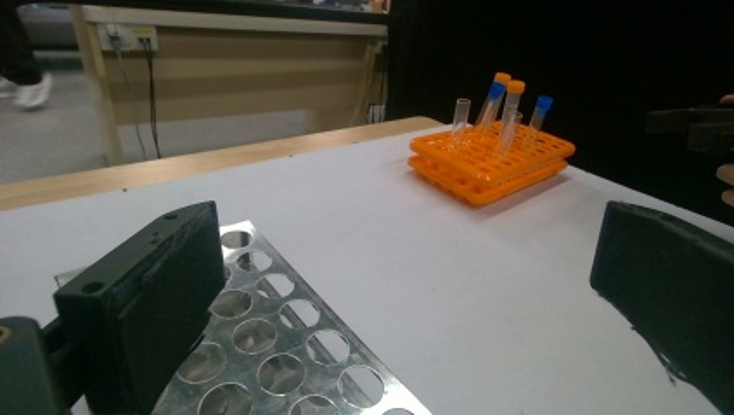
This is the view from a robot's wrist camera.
How far would I have to move to get from the surface at x=293, y=346 to the surface at x=385, y=222 in a straight line in cm? Round it.
24 centimeters.
Give a pixel on a rack, and its distance along the optical axis in cm. Answer "absent" if you can't see it.
x=284, y=338, 17 centimeters
Estimate the camera's range to the surface at x=40, y=25. Answer in cm. Round it.
297 centimeters.
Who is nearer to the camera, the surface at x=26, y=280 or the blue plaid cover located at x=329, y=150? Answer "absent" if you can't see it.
absent
